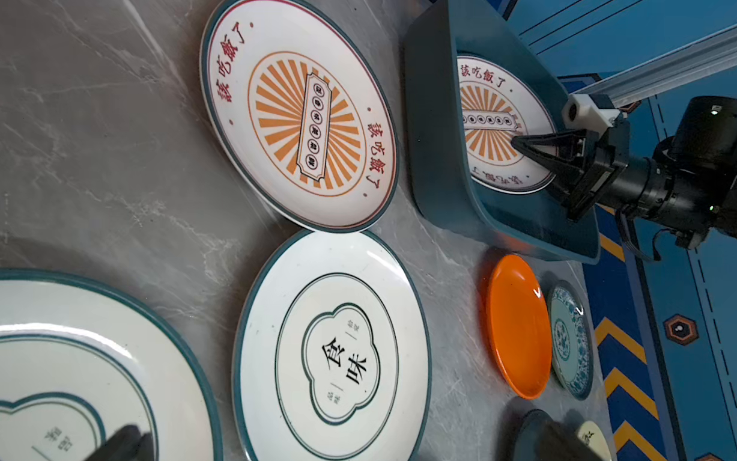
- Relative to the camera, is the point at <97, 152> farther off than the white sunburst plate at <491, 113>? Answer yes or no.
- No
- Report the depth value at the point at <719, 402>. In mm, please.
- About 673mm
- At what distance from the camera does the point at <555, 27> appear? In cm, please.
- About 64.2cm
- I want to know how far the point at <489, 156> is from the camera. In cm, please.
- About 45.7cm
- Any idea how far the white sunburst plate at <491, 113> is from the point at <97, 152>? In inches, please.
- About 16.2in
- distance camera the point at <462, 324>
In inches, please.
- About 16.8in
